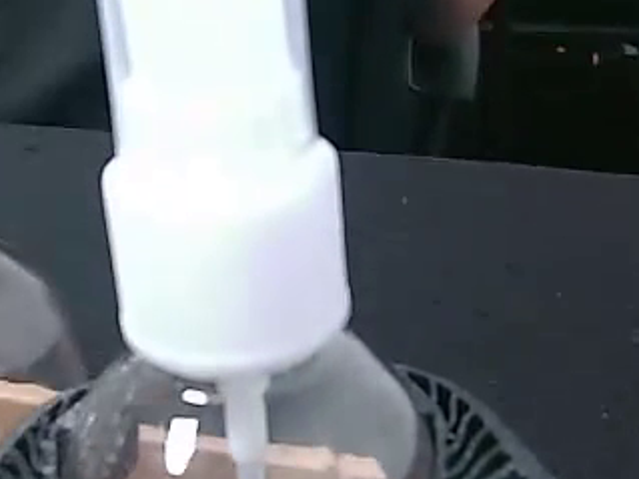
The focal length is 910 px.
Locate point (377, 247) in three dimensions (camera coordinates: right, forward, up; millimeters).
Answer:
(20, 308, -3)

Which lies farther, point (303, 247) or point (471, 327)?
point (471, 327)

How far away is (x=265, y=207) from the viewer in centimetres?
9.3

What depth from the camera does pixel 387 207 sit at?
331 mm

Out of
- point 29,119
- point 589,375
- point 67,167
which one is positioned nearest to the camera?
point 589,375

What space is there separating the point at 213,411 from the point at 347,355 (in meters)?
0.02

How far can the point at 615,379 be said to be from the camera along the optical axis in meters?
0.24

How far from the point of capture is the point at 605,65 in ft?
5.53

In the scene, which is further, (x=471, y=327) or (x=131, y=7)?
(x=471, y=327)

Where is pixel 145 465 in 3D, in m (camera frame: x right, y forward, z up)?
(-0.020, 0.103, -0.026)

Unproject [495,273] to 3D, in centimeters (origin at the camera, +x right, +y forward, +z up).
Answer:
(5.5, 28.8, -1.1)

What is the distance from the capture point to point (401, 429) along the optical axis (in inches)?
4.32

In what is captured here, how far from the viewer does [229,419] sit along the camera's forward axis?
10.1 centimetres

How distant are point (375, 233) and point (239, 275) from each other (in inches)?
8.77

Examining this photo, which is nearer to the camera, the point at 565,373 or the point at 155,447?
the point at 155,447

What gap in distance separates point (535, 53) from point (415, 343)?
5.058ft

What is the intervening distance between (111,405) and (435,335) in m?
0.16

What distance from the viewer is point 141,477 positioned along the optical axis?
10.3cm

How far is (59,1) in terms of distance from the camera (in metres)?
0.49

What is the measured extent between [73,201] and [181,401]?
275 mm

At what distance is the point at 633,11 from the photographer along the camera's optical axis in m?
1.69

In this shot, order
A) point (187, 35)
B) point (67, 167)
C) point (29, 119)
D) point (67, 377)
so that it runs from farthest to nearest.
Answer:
point (29, 119), point (67, 167), point (67, 377), point (187, 35)

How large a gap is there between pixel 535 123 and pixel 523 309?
1.57 m
